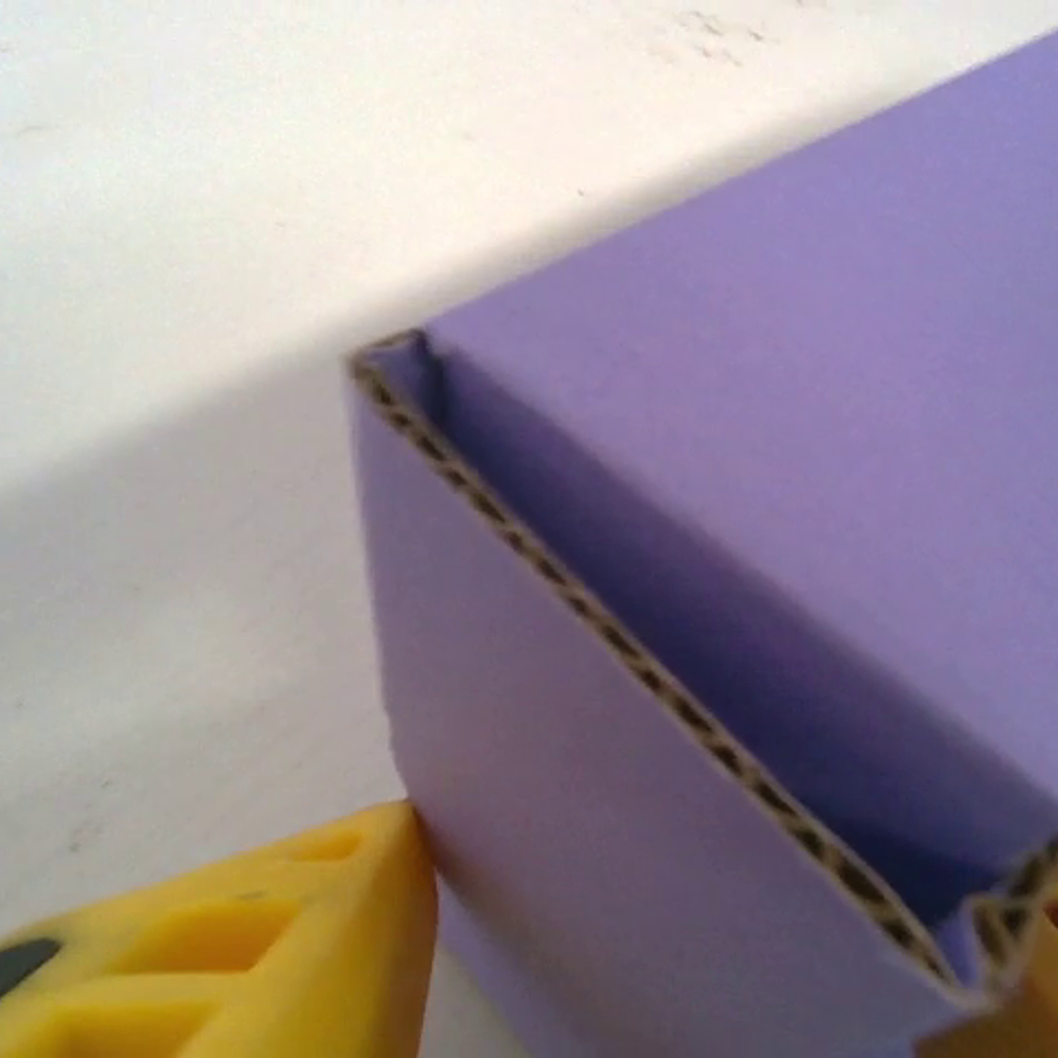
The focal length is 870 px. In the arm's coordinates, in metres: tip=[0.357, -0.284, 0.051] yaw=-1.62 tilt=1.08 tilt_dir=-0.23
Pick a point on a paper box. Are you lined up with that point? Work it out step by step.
Paper box: at (810, 523)
Spot straight below the gripper: (665, 849)
Offset right in the image: about -0.007 m, ignoring height (the point only appears right of the landing spot because of the viewpoint)
Offset up in the image: about 0.008 m
Image right, in the arm's axes = (cos(yaw), sin(yaw)) = (cos(-1.62), sin(-1.62)) = (-0.049, -0.999)
Image up, in the arm's axes = (-sin(yaw), cos(yaw)) = (0.999, -0.049)
Move = offset right * image right + offset up * image up = -0.007 * (-0.049, -0.999) + 0.008 * (0.999, -0.049) = (0.008, 0.007) m
Goal = tip + move = (0.357, -0.284) + (0.008, 0.007) = (0.365, -0.277) m
Distance to move = sqrt(0.008^2 + 0.007^2) = 0.011 m
Lined up (within 0.02 m)? 0.011 < 0.02, so yes
